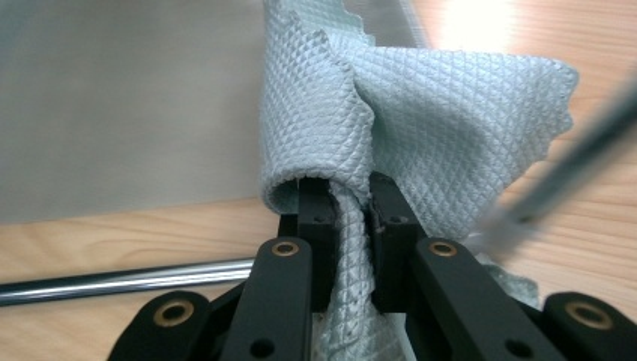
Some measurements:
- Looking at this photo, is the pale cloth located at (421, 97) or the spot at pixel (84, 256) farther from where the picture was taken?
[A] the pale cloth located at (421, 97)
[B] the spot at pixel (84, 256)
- B
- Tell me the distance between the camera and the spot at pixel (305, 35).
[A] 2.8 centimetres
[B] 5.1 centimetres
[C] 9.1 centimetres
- C
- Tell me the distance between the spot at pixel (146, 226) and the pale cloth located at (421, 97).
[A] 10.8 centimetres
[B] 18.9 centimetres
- A
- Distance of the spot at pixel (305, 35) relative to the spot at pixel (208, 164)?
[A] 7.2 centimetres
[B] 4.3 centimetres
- A
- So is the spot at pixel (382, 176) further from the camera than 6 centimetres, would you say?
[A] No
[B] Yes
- B
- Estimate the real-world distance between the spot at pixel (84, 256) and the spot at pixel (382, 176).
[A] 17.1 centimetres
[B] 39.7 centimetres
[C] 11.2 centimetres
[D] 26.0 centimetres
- C
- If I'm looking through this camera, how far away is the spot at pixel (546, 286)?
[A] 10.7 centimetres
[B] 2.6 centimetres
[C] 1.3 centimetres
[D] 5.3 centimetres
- A
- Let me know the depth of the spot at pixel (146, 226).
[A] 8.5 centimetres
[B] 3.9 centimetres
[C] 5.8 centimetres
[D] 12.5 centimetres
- D
